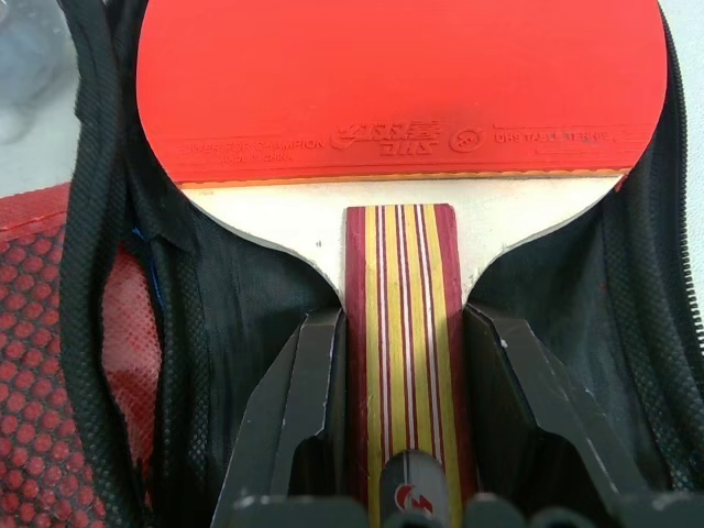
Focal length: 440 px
Prompt: At what distance from the camera does the spot at pixel (102, 111) appear, in mm?
Response: I'd say 116 millimetres.

Prompt: What's the camera's distance to the spot at pixel (454, 427), in mm?
Response: Estimated at 78 millimetres.

Prompt: Depth of the spot at pixel (353, 405) from the viewer, in mm?
Response: Depth: 81 millimetres.

Prompt: distance from camera to the spot at pixel (686, 143), in mm?
Response: The camera is 121 millimetres from the spot at pixel (686, 143).

Prompt: How far from the spot at pixel (353, 405) is the spot at pixel (656, 323), in mm?
Response: Roughly 75 millimetres in a straight line.

